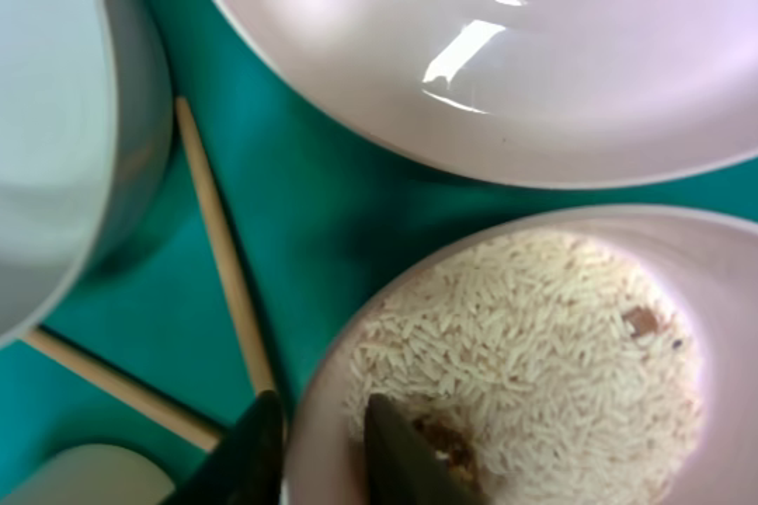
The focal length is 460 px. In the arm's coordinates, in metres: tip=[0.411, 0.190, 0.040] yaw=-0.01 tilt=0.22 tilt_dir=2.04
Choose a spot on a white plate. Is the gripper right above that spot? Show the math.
White plate: at (545, 93)
Spot straight below the gripper: (336, 336)
Gap right in the picture ≈ 0.050 m
Gap up in the picture ≈ 0.068 m
Picture right, in the arm's axes = (cos(yaw), sin(yaw)) = (cos(-0.01), sin(-0.01)) = (1.000, -0.010)
Picture up, in the arm's axes = (-sin(yaw), cos(yaw)) = (0.010, 1.000)
Move = gap right × picture right + gap up × picture up = 0.050 × (1.000, -0.010) + 0.068 × (0.010, 1.000) = (0.051, 0.068) m
New position = tip + move = (0.411, 0.190) + (0.051, 0.068) = (0.462, 0.258) m
Length of the move = √(0.051² + 0.068²) = 0.085 m
Lined up (within 0.02 m)? 0.085 ≥ 0.02, so no
